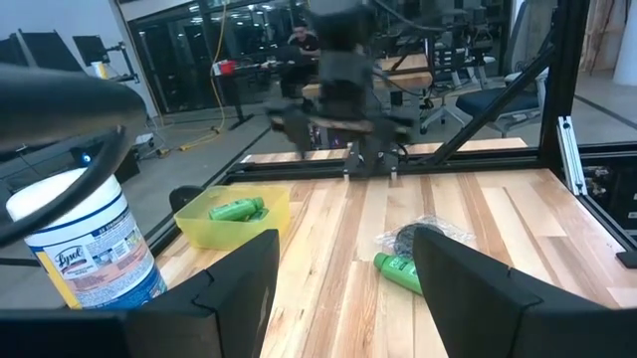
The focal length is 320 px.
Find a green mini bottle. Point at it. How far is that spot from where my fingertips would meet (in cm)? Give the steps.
Where the fingertips would meet: at (350, 238), depth ≈ 11.0 cm
Green mini bottle: at (396, 268), depth ≈ 43.1 cm
Forward = object depth − fingertip depth = 43.1 − 11.0 = 32.1 cm
Right of the fingertips ≈ 9.2 cm
Down from the fingertips ≈ 9.6 cm
Total distance = √(forward² + right² + down²) = √(32.1² + 9.2² + 9.6²) = 34.7 cm
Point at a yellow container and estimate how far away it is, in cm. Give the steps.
Position in the image: (220, 235)
Edge pixels: (175, 220), (290, 214)
Size in the image = √((290 − 175)² + (220 − 214)²) = 115 px
Actual size ≈ 20.2 cm
Distance = focal length × actual size ÷ size in the image = 320 × 20.2 ÷ 115 = 56.2 cm
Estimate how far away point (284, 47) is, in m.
4.486
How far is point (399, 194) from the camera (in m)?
0.661
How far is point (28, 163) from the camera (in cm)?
302.3
